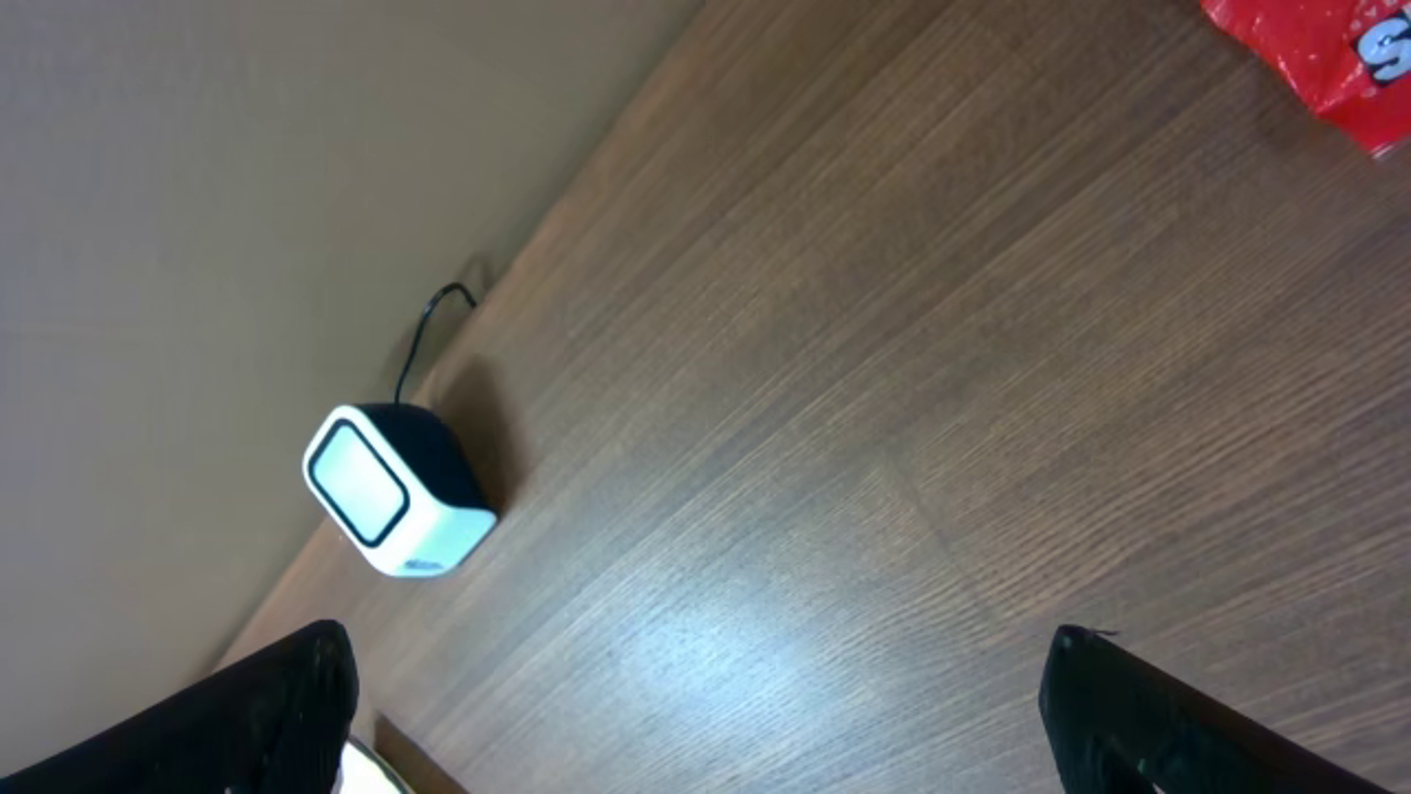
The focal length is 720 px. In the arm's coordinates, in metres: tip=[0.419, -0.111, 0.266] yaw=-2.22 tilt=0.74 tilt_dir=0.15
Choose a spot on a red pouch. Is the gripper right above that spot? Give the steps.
Red pouch: at (1334, 43)
Spot straight below the gripper: (1034, 506)
Offset right in the image ≈ 0.108 m
Offset up in the image ≈ 0.174 m
Image right, in the arm's axes = (cos(yaw), sin(yaw)) = (cos(-2.22), sin(-2.22)) = (-0.605, -0.797)
Image up, in the arm's axes = (-sin(yaw), cos(yaw)) = (0.797, -0.605)
Move = offset right × image right + offset up × image up = 0.108 × (-0.605, -0.797) + 0.174 × (0.797, -0.605) = (0.073, -0.191) m
Goal = tip + move = (0.419, -0.111) + (0.073, -0.191) = (0.492, -0.302) m
Distance to move = √(0.073² + (-0.191)²) = 0.204 m
Lined up (within 0.02 m)? 0.204 ≥ 0.02, so no
